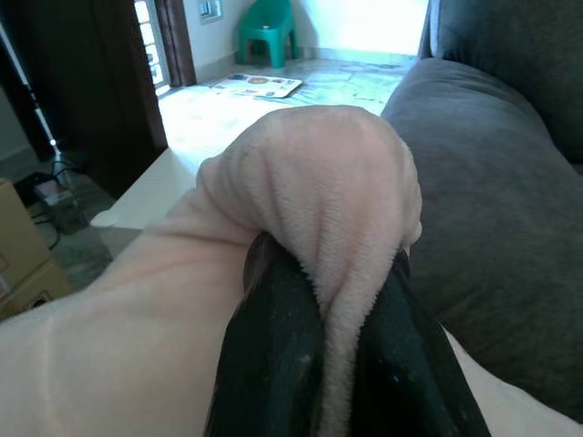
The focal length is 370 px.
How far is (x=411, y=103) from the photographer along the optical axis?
1.624ft

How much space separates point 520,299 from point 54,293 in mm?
824

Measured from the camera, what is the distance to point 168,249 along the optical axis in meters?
0.118

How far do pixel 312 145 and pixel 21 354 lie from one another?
0.104 m

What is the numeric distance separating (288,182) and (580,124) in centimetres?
72.8

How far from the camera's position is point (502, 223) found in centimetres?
26.3

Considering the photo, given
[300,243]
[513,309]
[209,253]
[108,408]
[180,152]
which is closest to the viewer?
[300,243]

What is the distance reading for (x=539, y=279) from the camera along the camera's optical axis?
0.788 ft

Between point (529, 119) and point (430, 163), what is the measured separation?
27.3 centimetres

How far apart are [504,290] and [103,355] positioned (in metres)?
0.235

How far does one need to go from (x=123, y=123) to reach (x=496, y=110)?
2.787 feet

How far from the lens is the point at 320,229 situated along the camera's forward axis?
66 mm

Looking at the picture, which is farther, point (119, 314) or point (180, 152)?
point (180, 152)

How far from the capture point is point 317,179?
6.8 centimetres

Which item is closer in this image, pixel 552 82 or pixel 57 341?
pixel 57 341

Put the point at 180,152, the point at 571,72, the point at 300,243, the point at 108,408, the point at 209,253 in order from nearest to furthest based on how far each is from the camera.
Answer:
the point at 300,243 < the point at 108,408 < the point at 209,253 < the point at 571,72 < the point at 180,152

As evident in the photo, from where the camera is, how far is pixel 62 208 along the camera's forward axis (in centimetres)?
113.2

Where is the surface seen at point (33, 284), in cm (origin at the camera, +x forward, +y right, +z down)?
(70.6, -49.7, 13.5)

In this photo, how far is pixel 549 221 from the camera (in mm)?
274

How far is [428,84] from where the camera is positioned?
560 millimetres

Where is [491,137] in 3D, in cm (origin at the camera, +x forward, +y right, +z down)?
(37.0, 20.3, -7.8)

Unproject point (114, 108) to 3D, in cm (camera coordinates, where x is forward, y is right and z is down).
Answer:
(94.6, -45.6, -27.4)

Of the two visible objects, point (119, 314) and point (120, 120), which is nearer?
point (119, 314)
